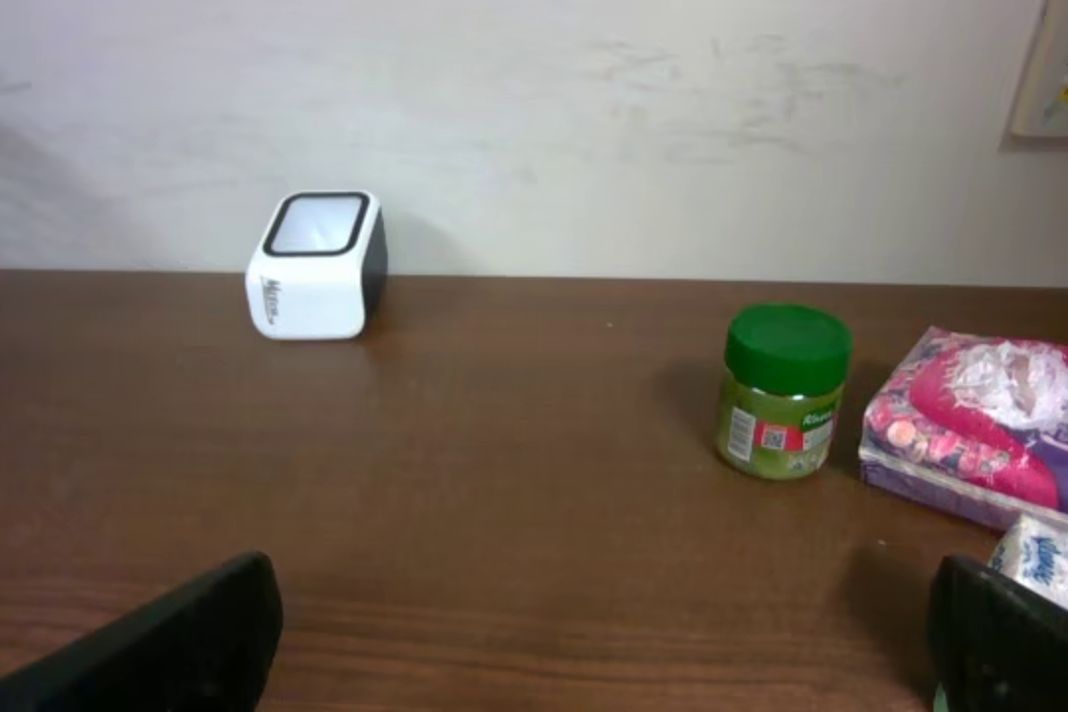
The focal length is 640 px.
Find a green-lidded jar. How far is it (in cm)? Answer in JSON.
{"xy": [788, 349], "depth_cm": 33.2}
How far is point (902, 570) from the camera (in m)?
0.31
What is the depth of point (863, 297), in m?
0.59
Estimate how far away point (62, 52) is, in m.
0.55
